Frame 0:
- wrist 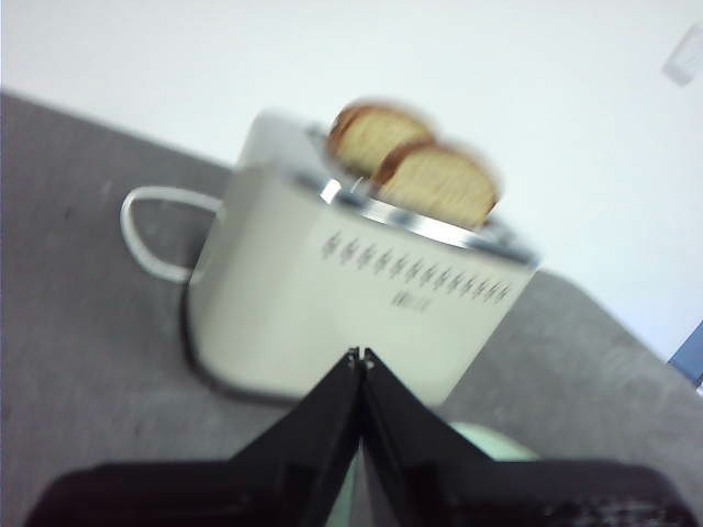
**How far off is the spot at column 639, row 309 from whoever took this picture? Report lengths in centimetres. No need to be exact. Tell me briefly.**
138 cm, roughly.

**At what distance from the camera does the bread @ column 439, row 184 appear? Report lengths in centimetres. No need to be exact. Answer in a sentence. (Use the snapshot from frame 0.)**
I'd estimate 35 cm.

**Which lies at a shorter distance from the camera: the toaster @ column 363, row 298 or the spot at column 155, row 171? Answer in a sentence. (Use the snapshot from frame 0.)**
The toaster @ column 363, row 298 is nearer the lens.

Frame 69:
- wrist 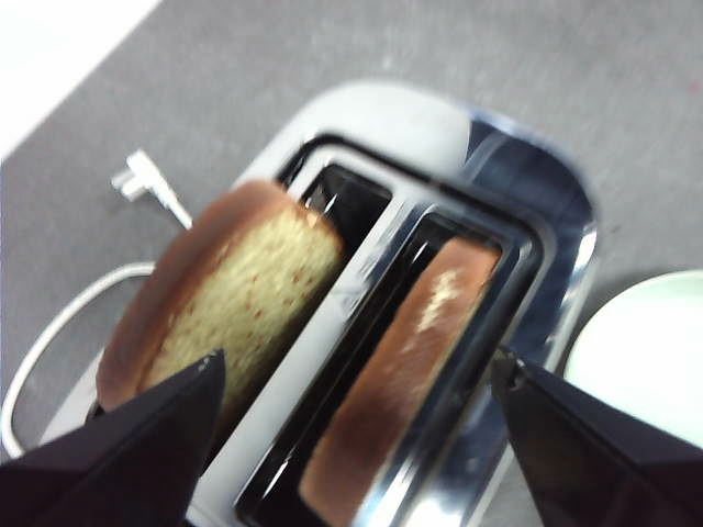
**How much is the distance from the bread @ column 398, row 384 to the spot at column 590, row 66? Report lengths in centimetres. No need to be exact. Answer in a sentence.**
I'd say 42 cm.

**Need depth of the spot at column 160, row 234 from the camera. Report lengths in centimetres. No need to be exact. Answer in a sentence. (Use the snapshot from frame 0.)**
The spot at column 160, row 234 sits about 54 cm away.

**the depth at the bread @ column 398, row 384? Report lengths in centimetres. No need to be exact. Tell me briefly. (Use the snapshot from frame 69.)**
Maybe 15 cm.

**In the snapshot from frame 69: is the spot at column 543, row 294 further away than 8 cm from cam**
yes

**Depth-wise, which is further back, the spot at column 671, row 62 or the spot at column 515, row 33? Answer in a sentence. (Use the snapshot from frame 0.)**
The farther one is the spot at column 671, row 62.

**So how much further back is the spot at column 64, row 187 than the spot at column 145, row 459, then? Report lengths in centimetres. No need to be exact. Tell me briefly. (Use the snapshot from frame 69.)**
By about 38 cm.

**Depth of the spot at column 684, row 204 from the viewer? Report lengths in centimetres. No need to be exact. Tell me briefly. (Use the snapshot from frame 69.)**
Depth: 39 cm.

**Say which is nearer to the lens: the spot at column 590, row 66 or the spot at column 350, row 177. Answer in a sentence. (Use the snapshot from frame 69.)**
The spot at column 350, row 177 is nearer the lens.

